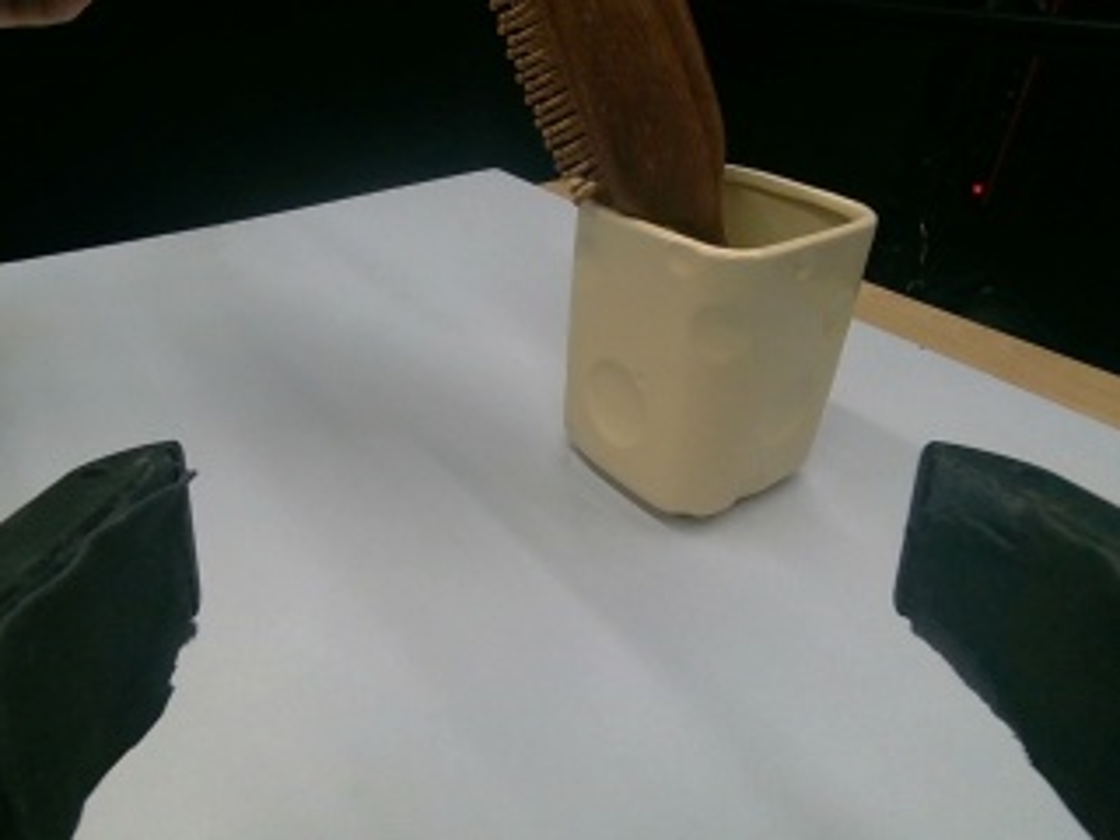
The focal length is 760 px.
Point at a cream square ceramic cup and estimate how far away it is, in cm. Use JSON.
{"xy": [708, 323], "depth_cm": 23.8}
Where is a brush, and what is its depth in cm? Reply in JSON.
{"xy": [603, 54], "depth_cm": 23.0}
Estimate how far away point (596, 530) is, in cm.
28.6
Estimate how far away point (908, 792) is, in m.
0.199
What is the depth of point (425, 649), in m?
0.241
